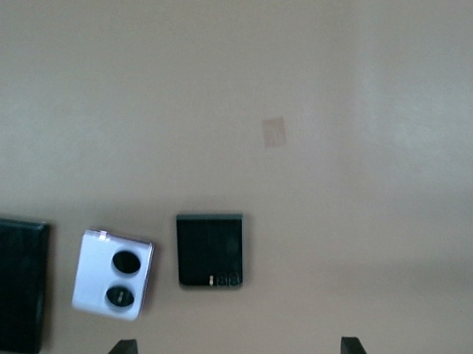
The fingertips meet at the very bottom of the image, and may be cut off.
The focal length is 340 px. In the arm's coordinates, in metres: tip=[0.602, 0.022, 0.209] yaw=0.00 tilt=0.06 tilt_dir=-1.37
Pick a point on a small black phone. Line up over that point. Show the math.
Small black phone: at (13, 246)
Spot straight below the gripper: (251, 242)
Gap right in the picture ~ -0.259 m
Gap up in the picture ~ 0.003 m
Picture right, in the arm's axes = (cos(yaw), sin(yaw)) = (cos(0.00), sin(0.00)) = (1.000, 0.000)
Picture up, in the arm's axes = (-sin(yaw), cos(yaw)) = (0.000, 1.000)
Move = gap right * picture right + gap up * picture up = -0.259 * (1.000, 0.000) + 0.003 * (0.000, 1.000) = (-0.259, 0.003) m
Goal = tip + move = (0.602, 0.022) + (-0.259, 0.003) = (0.343, 0.025) m
Length of the move = sqrt((-0.259)**2 + 0.003**2) = 0.259 m
Lined up before moving (within 0.02 m)? 0.259 >= 0.02, so no
